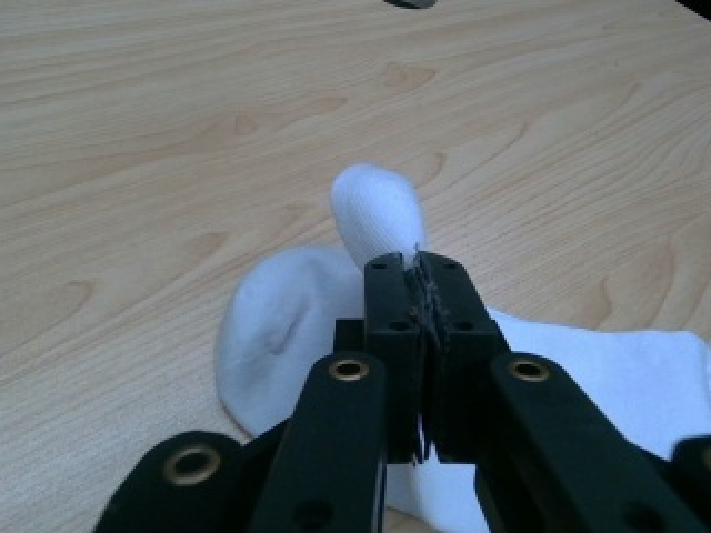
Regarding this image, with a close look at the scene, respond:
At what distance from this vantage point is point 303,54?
27.8 cm

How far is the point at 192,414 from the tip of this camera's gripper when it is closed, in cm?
8.2

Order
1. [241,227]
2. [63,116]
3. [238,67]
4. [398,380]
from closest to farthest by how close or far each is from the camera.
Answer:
[398,380], [241,227], [63,116], [238,67]

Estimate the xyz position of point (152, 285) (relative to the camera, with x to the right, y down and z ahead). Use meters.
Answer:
(-0.073, 0.007, 0.175)

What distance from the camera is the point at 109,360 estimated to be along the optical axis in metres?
0.157

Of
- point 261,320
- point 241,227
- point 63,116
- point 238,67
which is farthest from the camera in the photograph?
point 238,67

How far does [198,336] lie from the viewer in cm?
16.6

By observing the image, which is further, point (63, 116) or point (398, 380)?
point (63, 116)

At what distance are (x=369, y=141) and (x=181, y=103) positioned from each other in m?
0.094

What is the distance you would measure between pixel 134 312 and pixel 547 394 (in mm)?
145

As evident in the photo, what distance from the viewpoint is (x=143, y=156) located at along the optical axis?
0.211 metres

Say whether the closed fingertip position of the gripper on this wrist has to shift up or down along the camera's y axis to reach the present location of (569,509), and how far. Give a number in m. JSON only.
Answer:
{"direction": "down", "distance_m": 0.018}

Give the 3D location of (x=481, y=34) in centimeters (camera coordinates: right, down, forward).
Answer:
(8.6, -15.8, 32.6)

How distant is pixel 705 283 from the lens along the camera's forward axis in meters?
0.219

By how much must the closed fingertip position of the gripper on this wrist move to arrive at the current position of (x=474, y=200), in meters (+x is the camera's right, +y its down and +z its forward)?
(0.045, -0.039, 0.114)

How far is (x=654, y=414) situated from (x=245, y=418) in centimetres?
14.1

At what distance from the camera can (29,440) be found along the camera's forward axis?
0.457 ft

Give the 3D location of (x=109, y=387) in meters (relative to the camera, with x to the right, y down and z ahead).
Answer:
(-0.077, 0.038, 0.152)

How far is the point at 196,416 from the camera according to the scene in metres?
0.150

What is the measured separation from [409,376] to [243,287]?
108 millimetres

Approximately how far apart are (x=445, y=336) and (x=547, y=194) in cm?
18.5

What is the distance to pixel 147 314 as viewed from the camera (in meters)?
0.168

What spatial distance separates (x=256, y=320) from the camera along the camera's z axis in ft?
0.544

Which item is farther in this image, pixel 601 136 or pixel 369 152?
pixel 601 136

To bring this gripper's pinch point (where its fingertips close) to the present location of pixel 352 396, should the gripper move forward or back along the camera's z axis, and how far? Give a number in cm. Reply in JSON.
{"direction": "back", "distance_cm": 4.6}

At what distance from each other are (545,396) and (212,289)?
5.39 inches
